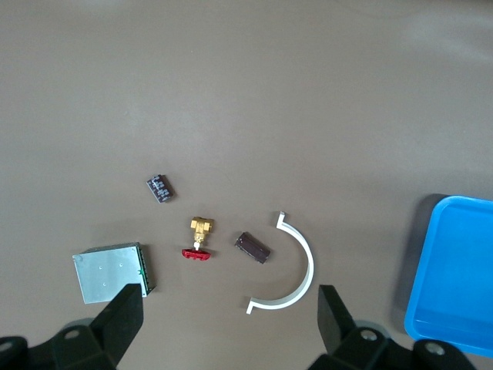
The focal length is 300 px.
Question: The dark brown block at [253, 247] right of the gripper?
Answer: yep

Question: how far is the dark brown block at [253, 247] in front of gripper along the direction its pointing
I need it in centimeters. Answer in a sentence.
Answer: The dark brown block at [253, 247] is 36.5 cm ahead.

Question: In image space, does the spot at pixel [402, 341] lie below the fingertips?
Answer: Yep.

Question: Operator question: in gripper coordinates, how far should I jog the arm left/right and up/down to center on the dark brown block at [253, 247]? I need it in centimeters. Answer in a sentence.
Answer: The in-plane displacement from the gripper axis to the dark brown block at [253, 247] amounts to 1.8 cm to the right and 7.5 cm down.

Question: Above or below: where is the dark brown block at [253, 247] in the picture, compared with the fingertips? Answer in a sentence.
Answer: The dark brown block at [253, 247] appears above the fingertips in the picture.

